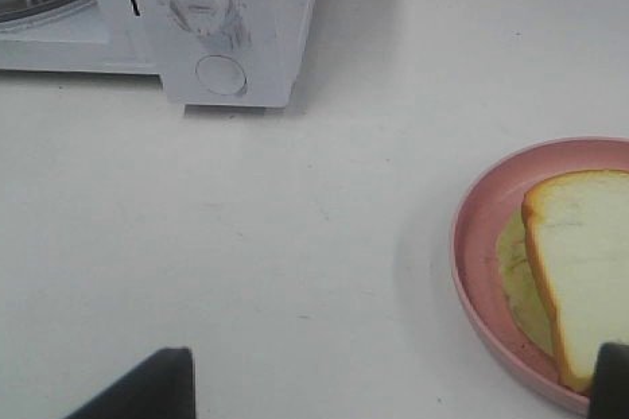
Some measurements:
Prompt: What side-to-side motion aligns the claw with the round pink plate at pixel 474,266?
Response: 0.058 meters right

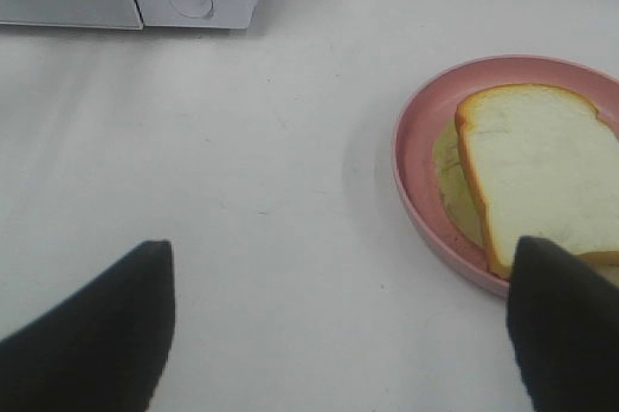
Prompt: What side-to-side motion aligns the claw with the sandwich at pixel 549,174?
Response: 0.136 meters right

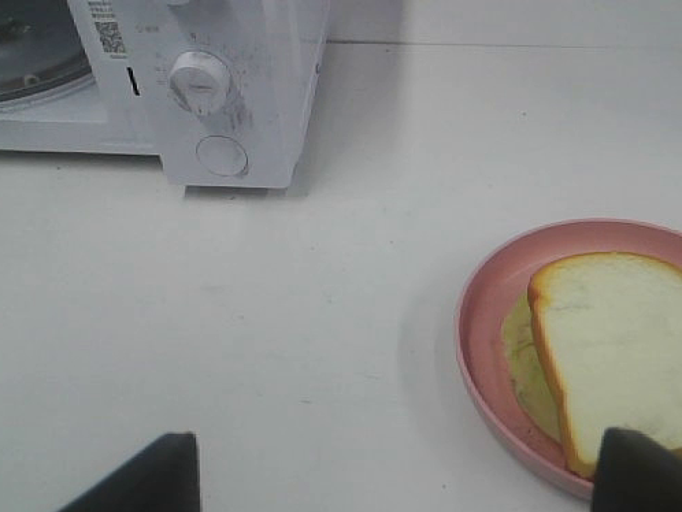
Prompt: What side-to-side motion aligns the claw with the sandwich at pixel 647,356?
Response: 0.141 meters right

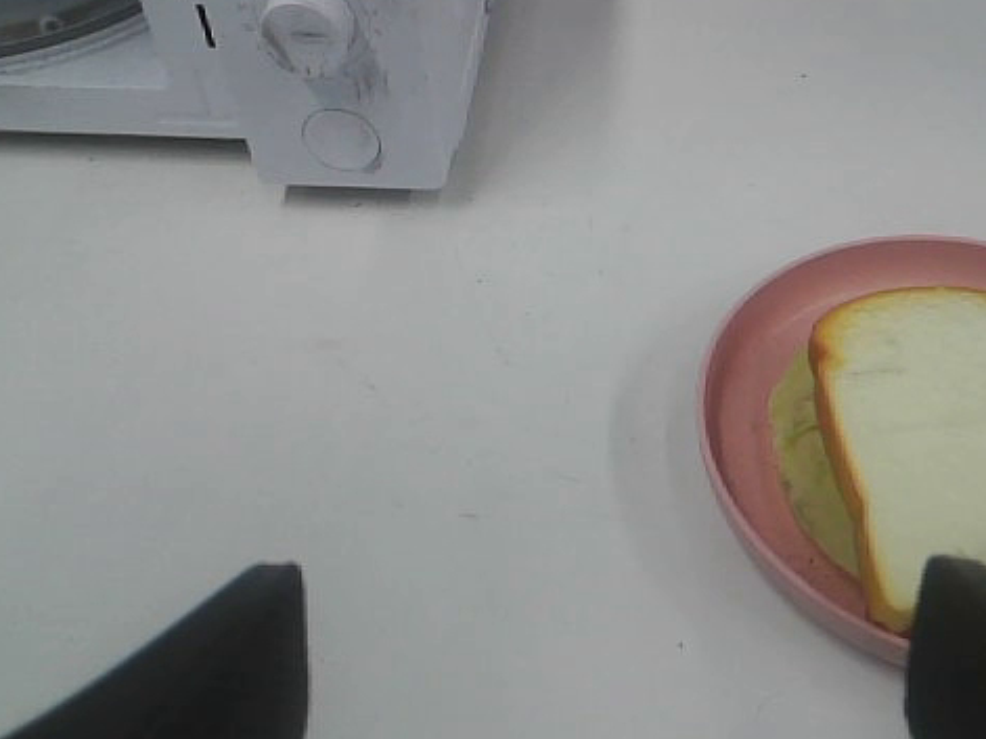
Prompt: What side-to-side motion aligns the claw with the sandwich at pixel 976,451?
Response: 0.135 meters right

